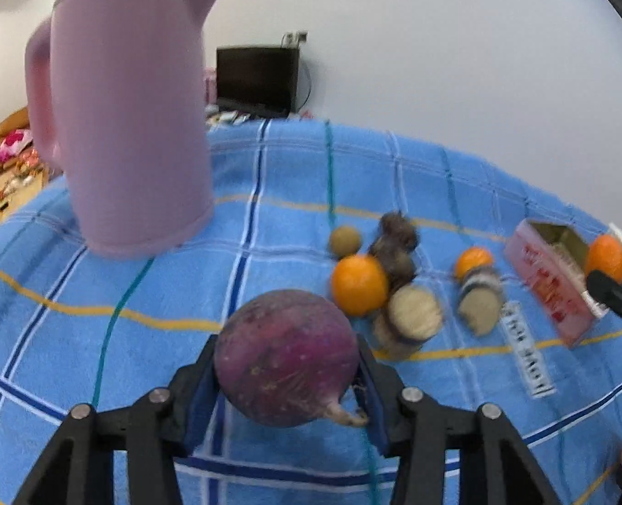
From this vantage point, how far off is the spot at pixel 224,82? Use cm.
175.1
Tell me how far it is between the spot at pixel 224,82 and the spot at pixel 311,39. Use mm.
765
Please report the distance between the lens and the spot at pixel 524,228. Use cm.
24.8
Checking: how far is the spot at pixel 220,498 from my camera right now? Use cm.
8.2
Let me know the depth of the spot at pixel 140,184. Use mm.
170
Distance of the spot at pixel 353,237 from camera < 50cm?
yep
